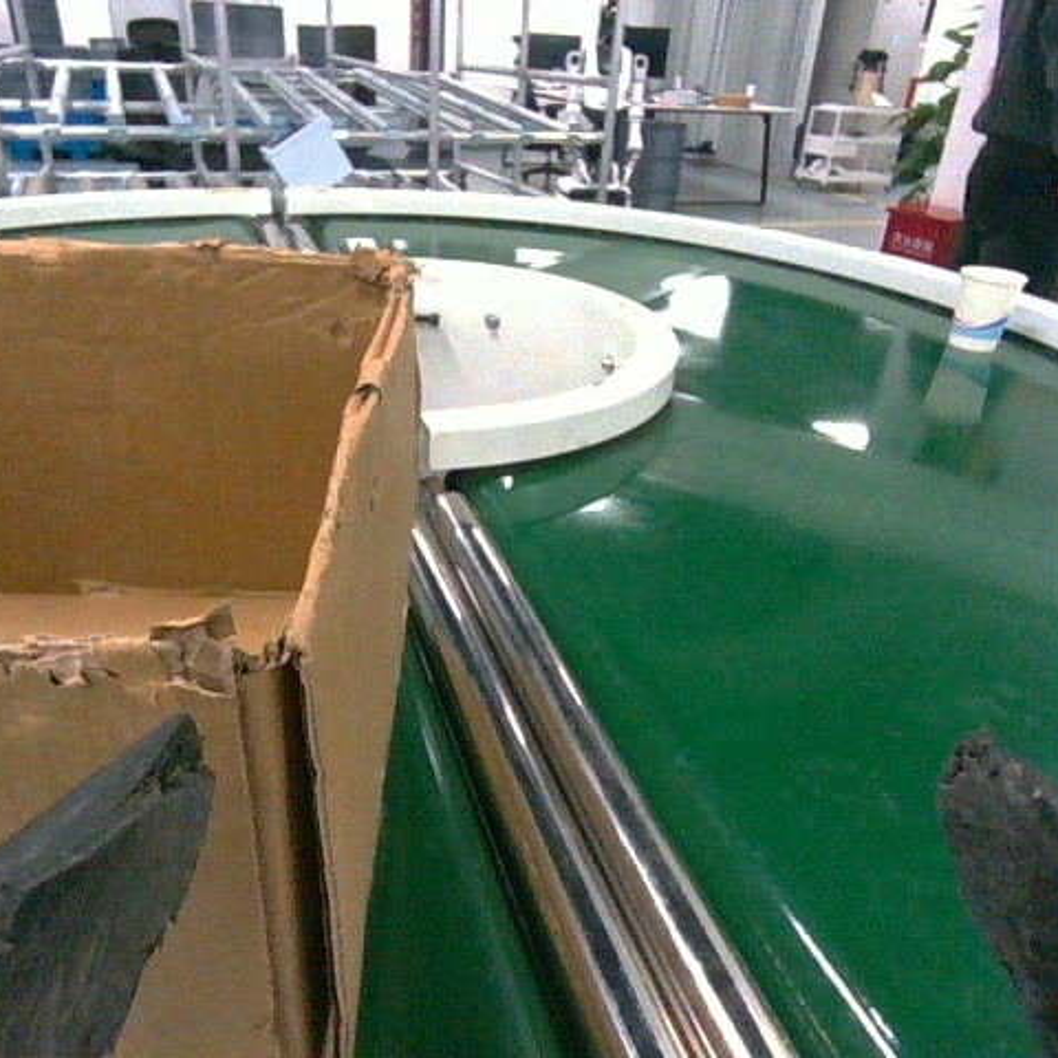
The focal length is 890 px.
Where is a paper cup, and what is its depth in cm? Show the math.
Location: (979, 303)
Endpoints: (980, 351), (994, 266)
Apparent size = √((994 − 980)² + (351 − 266)²) = 86 px
True size ≈ 10.1 cm
Depth = focal length × true size ÷ apparent size = 890 × 10.1 ÷ 86 = 104.5 cm
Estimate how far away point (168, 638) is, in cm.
14.9
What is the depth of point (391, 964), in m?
0.33
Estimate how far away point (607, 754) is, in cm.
42.5
